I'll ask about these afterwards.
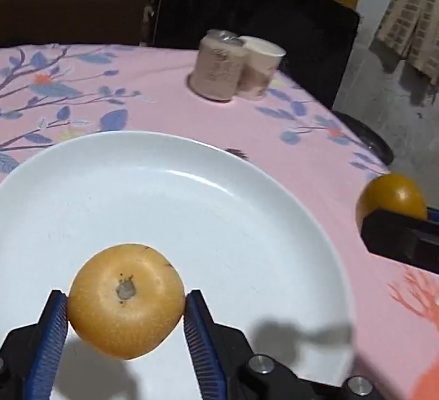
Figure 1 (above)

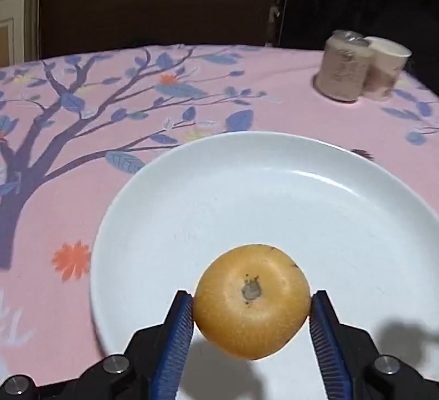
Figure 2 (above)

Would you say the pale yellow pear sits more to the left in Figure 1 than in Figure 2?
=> yes
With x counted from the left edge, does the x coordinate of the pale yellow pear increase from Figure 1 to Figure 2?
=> yes
